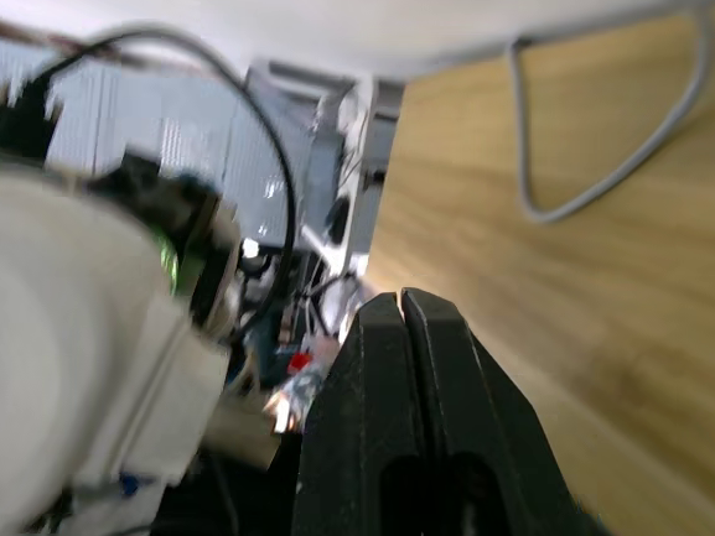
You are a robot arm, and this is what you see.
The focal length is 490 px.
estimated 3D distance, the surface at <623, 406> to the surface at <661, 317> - 6.0 centimeters
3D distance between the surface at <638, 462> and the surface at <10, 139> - 34.8 centimeters
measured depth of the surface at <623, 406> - 29.4 centimeters
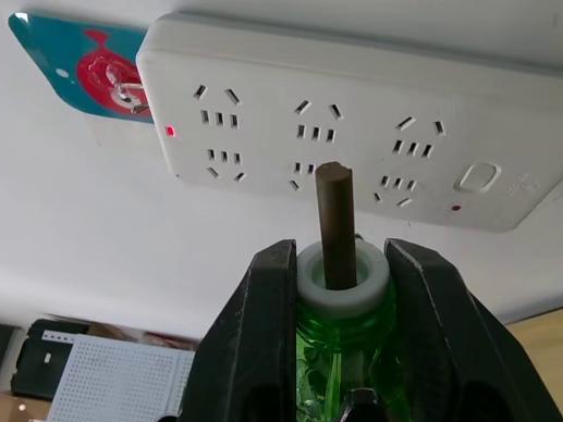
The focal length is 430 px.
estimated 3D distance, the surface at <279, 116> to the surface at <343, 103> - 2.7 centimeters
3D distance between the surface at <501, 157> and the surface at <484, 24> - 5.4 centimeters
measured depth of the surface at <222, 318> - 7.3 centimeters
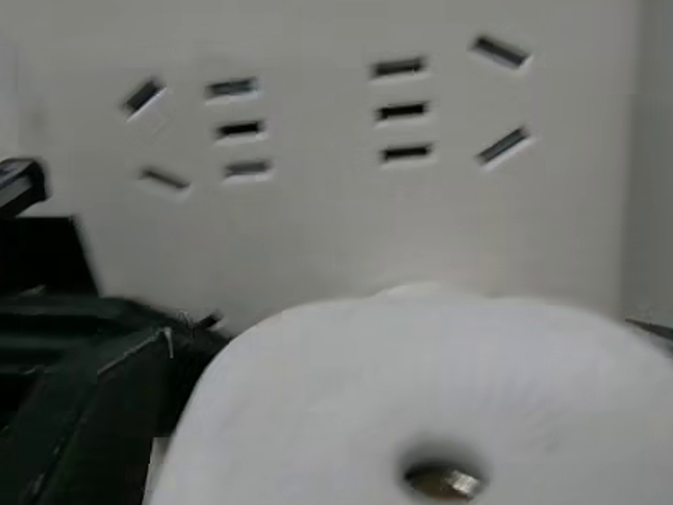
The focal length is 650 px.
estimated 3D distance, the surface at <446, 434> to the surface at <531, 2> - 5.8 centimeters
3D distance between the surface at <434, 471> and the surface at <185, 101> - 6.7 centimeters
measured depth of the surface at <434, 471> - 6.9 centimeters
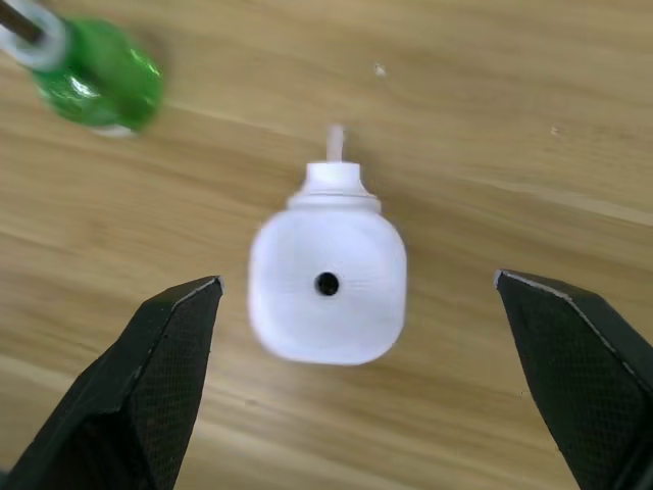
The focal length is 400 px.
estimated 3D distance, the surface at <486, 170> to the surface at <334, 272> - 8.7 centimeters
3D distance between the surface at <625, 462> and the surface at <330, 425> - 11.9 centimeters
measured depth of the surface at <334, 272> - 12.6 centimeters
